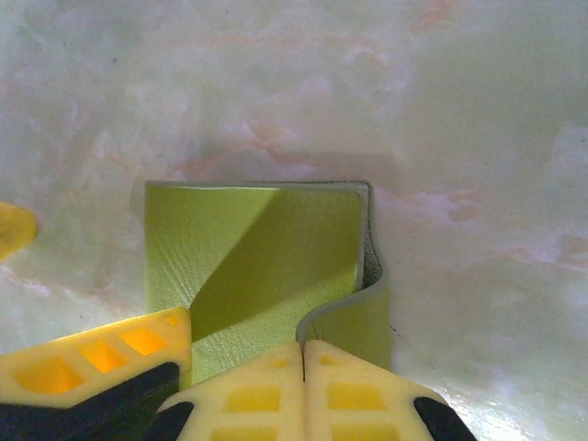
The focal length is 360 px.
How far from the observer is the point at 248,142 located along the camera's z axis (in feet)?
0.406

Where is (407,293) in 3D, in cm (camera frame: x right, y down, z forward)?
(3.4, 2.2, 10.9)

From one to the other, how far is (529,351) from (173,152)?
5.22 inches

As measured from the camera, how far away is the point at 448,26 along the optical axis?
10.1 cm

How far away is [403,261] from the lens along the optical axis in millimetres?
109

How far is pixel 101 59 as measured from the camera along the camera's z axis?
0.143 metres

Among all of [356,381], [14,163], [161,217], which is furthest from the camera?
[14,163]

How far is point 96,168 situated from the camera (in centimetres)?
14.7

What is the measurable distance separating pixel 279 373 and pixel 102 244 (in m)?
0.109

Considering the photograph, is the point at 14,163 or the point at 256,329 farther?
the point at 14,163

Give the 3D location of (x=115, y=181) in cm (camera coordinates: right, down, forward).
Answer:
(-7.3, -1.6, 14.4)

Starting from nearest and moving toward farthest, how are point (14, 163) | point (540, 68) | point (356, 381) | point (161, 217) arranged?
point (356, 381) < point (540, 68) < point (161, 217) < point (14, 163)

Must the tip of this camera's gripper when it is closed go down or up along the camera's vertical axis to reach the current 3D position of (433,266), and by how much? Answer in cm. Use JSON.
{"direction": "up", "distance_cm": 2.3}

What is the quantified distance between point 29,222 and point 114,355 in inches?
4.38

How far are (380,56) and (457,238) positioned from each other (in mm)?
59

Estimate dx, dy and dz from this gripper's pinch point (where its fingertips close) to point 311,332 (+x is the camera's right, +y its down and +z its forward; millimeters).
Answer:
(3, -5, 10)

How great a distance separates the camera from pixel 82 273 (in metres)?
0.153

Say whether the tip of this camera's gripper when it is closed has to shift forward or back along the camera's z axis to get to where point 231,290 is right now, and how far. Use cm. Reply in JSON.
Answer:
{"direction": "forward", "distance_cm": 1.9}

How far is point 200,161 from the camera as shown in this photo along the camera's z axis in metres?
0.130

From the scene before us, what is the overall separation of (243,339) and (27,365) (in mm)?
57

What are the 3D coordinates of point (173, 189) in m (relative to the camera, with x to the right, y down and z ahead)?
(-0.040, -0.010, 0.114)

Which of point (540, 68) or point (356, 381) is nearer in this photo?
point (356, 381)

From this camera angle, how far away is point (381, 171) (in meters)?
0.110

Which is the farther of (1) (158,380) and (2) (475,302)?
(2) (475,302)

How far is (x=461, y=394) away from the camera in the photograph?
0.347 feet

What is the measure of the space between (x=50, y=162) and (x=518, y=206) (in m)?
0.180

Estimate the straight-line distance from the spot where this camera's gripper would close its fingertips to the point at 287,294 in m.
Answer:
0.020
